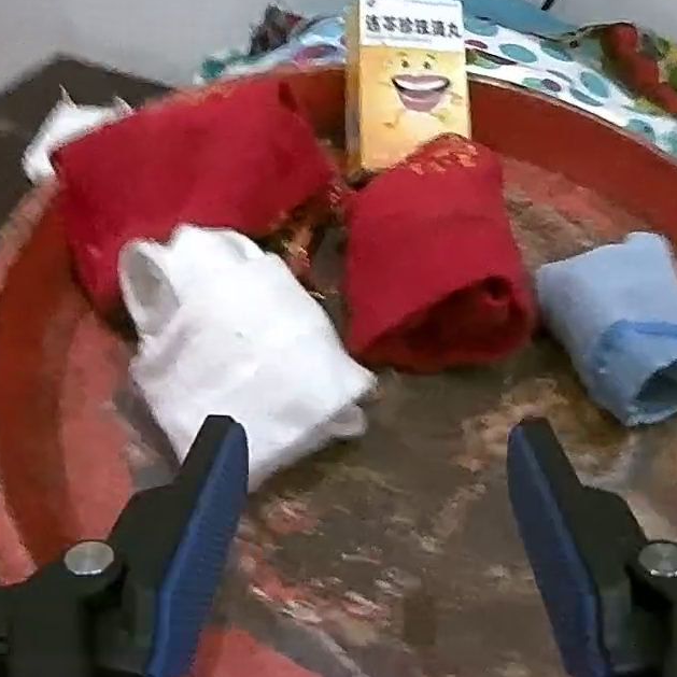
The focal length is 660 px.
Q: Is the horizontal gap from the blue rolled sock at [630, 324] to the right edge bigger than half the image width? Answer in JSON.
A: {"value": "no"}
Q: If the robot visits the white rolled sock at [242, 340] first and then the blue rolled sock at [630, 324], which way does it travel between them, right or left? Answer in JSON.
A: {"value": "right"}
